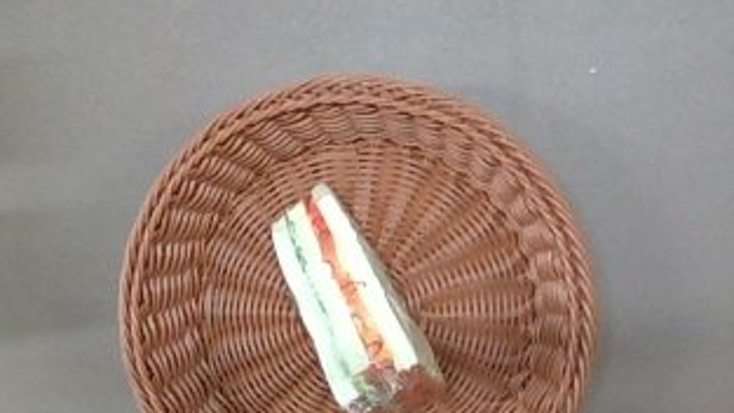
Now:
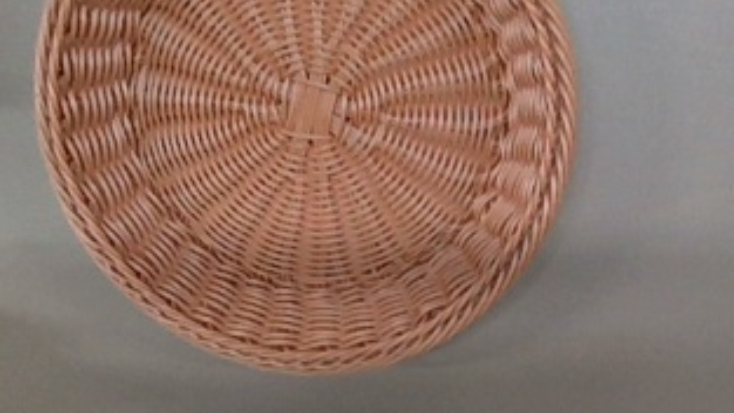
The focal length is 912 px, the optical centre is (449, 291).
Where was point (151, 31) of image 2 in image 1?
[215, 255]
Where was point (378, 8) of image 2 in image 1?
[413, 220]
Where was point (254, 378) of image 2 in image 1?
out of view
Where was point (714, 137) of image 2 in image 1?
[720, 305]
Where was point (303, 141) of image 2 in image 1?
hidden
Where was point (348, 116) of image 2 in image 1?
hidden
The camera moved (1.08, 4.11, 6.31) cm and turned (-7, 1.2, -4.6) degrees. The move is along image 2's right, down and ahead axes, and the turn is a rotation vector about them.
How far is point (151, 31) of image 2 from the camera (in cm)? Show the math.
Same point in image 1: (215, 255)
Lens distortion: small
With the camera's turn undone = (215, 255) rotated by (7, -1.2, 4.6) degrees = (199, 122)
Shift in y = 122 - 31 = 91 px
Pixels from centre = 122 - 291 = -169 px
Depth = (focal length * move down - pixels from centre * move ahead) / shift = (912 * 4.11 - (-169) * 6.31) / 91 = (3748.32 - (-1066.39)) / 91 = 4814.71 / 91 = 52.9 cm
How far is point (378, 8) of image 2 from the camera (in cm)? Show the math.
Same point in image 1: (413, 220)
Lens distortion: small
With the camera's turn undone = (413, 220) rotated by (7, -1.2, 4.6) degrees = (404, 103)
Shift in y = 103 - 8 = 95 px
Pixels from centre = 103 - 291 = -188 px
Depth = (focal length * move down - pixels from centre * move ahead) / shift = (912 * 4.11 - (-188) * 6.31) / 95 = (3748.32 - (-1186.28)) / 95 = 4934.6 / 95 = 51.9 cm
